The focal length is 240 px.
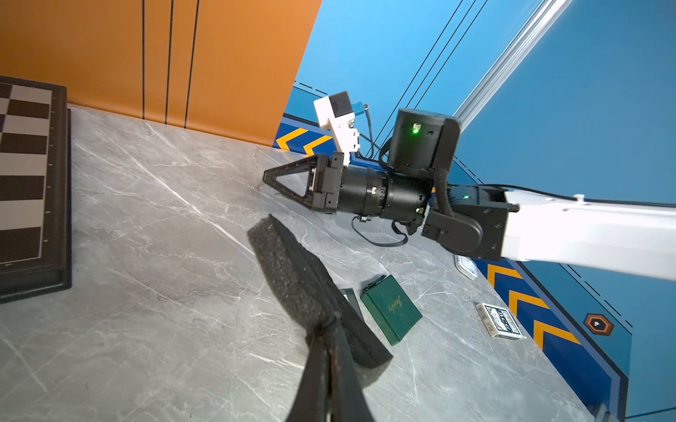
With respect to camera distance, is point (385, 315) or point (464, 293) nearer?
point (385, 315)

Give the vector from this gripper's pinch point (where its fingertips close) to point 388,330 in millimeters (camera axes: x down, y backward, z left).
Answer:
(137, -288, -93)

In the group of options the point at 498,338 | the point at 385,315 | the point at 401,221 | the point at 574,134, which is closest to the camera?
the point at 401,221

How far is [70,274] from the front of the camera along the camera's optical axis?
0.25m

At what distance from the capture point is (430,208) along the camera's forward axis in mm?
259

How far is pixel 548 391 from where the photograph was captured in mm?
480

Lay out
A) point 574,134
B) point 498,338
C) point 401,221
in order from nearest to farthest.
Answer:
point 401,221 < point 498,338 < point 574,134

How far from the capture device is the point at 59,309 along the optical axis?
23.1 centimetres

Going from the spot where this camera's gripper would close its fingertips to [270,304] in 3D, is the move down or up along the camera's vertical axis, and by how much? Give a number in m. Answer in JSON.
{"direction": "down", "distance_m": 0.078}

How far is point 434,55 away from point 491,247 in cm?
59.0

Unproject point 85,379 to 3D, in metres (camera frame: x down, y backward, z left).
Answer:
(0.144, -0.209, 0.217)

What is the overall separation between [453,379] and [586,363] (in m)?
0.44

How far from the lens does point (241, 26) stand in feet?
1.45

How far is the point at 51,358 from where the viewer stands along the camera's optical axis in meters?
0.21

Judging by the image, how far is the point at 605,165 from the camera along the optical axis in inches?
22.10

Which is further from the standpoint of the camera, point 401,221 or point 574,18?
point 574,18

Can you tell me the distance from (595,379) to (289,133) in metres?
0.92

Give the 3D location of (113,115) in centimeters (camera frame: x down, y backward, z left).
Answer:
(-16.5, -45.3, 41.6)

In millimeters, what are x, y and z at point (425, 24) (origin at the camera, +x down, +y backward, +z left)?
(-413, -570, -229)

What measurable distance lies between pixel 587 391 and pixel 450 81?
0.81m

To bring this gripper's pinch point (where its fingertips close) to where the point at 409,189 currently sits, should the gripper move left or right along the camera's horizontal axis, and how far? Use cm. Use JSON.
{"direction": "right", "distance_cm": 9.2}

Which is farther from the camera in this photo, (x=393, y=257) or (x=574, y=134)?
(x=574, y=134)

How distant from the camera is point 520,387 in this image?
450 millimetres

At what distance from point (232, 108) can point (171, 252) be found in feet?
1.13

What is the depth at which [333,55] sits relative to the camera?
1.775 feet

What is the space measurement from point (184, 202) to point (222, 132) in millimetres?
248

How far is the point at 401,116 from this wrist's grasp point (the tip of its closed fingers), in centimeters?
22.3
